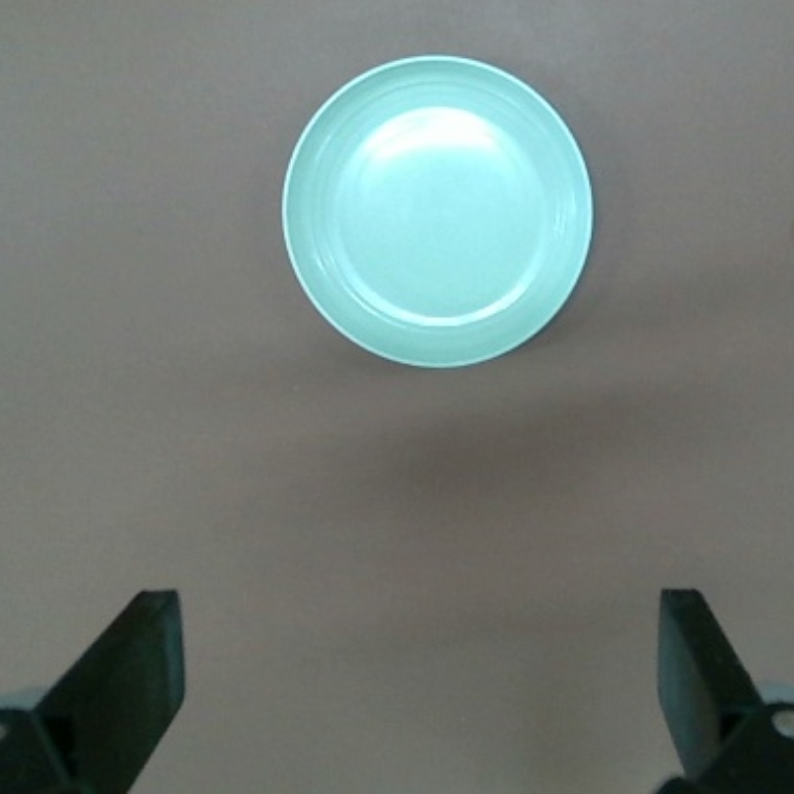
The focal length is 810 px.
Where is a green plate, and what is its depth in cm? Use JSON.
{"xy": [437, 199], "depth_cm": 53.4}
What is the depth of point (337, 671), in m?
0.601
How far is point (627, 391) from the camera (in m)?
0.559
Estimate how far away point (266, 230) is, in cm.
54.6
